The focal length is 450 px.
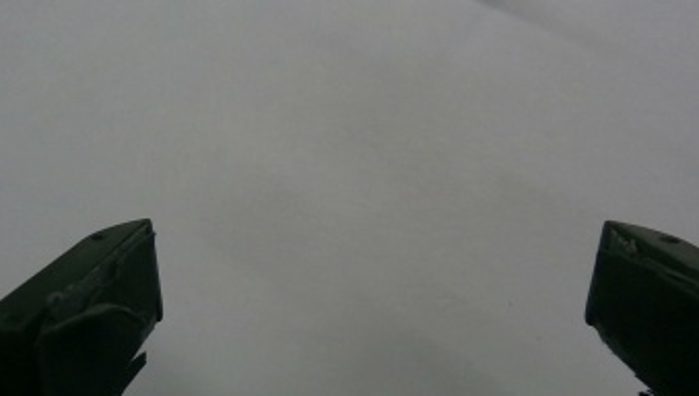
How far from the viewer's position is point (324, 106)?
0.680ft

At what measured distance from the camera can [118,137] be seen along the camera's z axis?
204 mm

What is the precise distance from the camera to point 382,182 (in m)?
0.190

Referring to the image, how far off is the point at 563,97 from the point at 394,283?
0.377ft

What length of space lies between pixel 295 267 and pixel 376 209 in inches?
1.58

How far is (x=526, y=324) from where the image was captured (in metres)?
0.164

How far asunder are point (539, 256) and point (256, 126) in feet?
0.429

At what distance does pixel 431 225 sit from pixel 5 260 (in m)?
0.178

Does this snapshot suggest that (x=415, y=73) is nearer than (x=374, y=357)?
No

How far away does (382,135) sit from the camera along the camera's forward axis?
200 millimetres

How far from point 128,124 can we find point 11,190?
0.194 ft

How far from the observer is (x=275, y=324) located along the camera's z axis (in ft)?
0.544

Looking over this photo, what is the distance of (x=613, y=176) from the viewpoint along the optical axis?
0.617 ft

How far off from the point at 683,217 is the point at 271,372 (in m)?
0.169

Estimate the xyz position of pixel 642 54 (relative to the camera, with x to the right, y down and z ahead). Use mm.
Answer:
(135, -66, 214)

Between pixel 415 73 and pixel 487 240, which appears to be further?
pixel 415 73

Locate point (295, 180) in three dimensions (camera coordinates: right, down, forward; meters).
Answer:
(-0.023, -0.007, 0.191)

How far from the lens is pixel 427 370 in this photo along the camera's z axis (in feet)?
0.517

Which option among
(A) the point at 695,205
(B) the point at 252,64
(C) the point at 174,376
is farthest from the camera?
(B) the point at 252,64

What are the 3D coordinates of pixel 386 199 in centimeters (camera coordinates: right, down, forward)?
(1.5, 0.1, 18.6)

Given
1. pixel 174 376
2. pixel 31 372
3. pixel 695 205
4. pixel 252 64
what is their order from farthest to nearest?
1. pixel 252 64
2. pixel 695 205
3. pixel 174 376
4. pixel 31 372

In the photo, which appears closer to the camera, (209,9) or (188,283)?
(188,283)

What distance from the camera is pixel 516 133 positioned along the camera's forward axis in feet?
0.651
